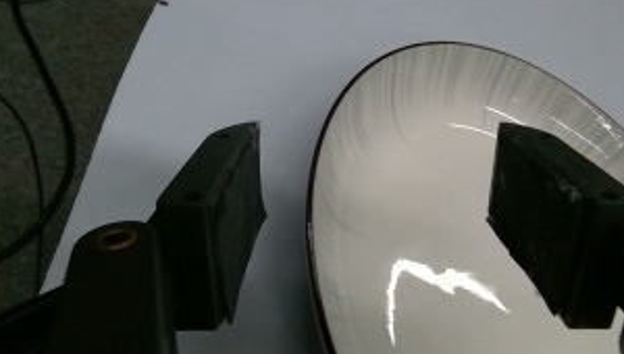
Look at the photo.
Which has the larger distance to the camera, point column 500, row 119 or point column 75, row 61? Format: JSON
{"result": "point column 75, row 61"}
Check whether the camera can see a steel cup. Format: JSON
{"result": false}
